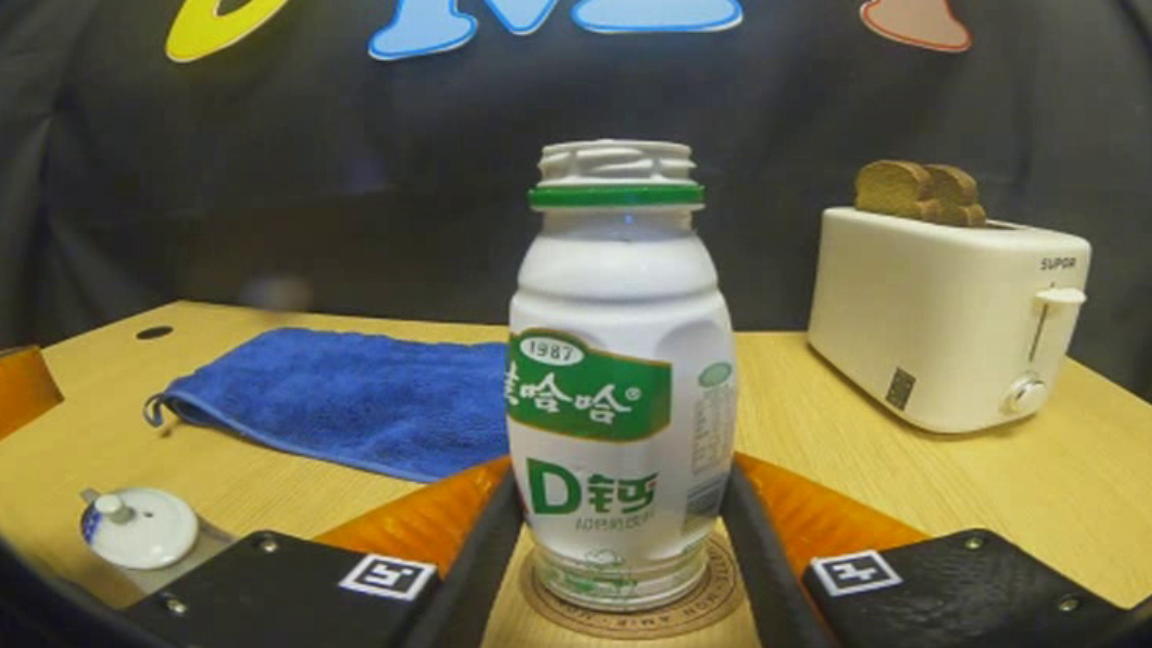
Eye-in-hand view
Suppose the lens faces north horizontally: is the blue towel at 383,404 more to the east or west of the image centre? West
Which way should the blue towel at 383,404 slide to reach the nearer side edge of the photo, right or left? Left
